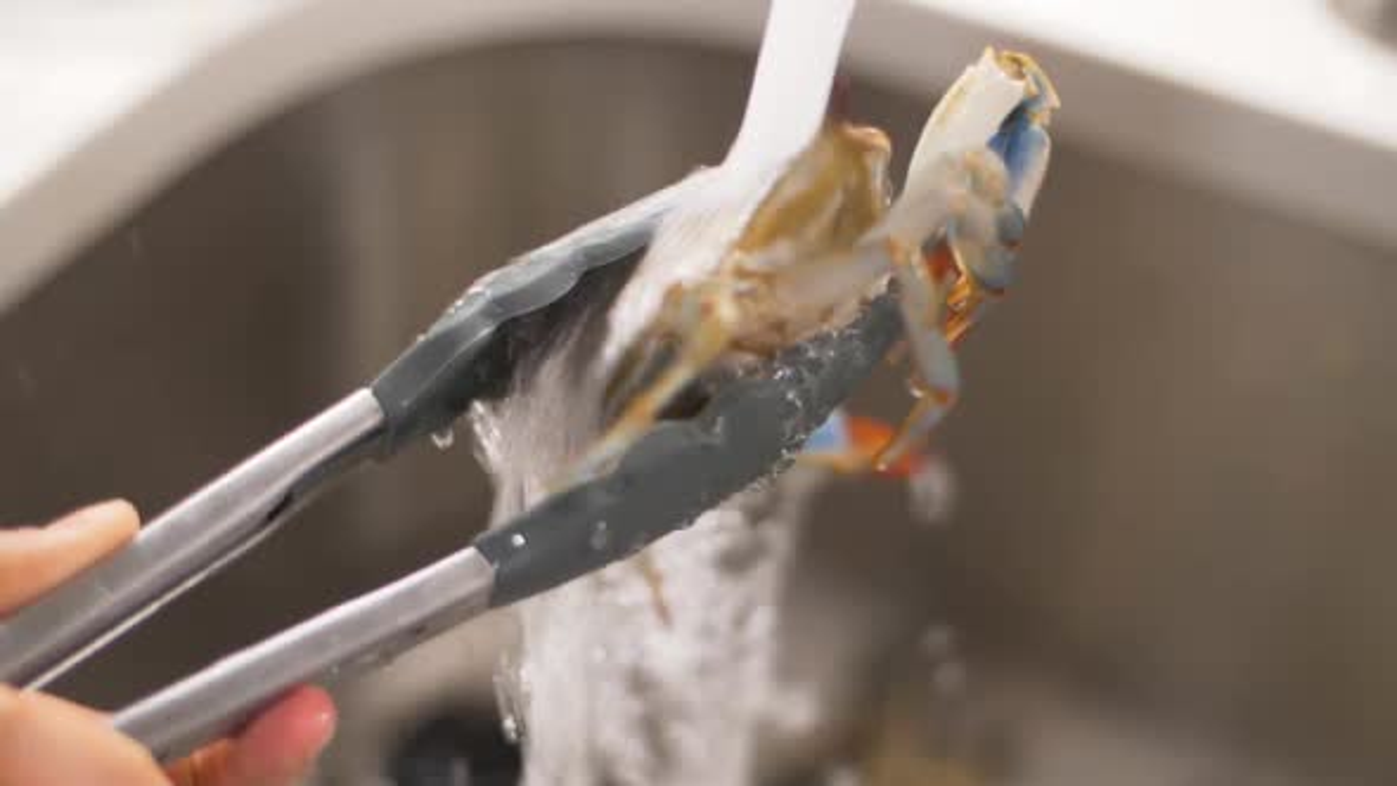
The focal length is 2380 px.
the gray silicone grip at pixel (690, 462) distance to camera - 45.8 centimetres
